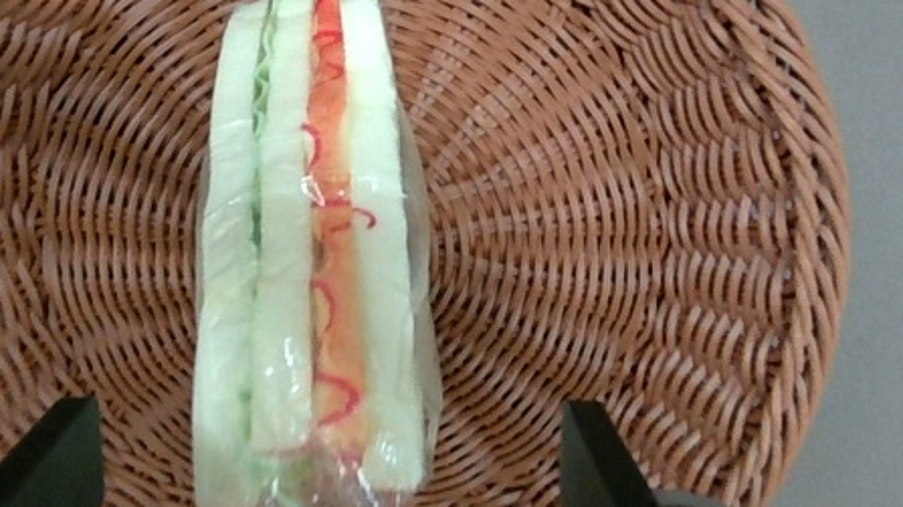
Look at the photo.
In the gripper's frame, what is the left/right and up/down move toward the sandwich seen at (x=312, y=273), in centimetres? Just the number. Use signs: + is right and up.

[-0.6, +2.7]

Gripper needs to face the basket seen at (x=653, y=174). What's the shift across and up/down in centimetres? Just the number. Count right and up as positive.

[+10.0, +3.1]

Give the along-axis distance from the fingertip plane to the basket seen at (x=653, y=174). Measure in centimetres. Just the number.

10.7

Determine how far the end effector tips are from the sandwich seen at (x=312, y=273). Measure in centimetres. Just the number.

3.0

